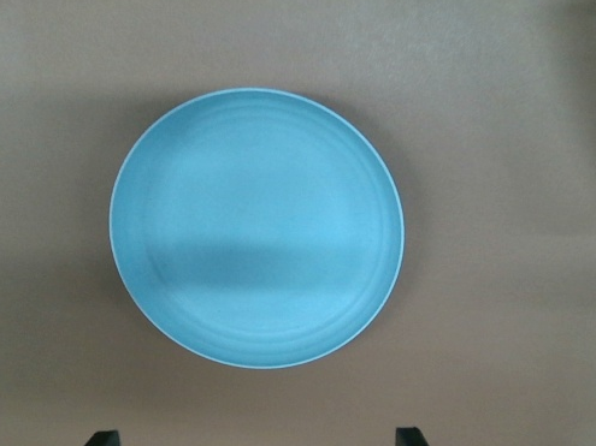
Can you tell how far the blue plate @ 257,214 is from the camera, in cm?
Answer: 33.1 cm
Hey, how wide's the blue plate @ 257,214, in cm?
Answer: 20.1 cm
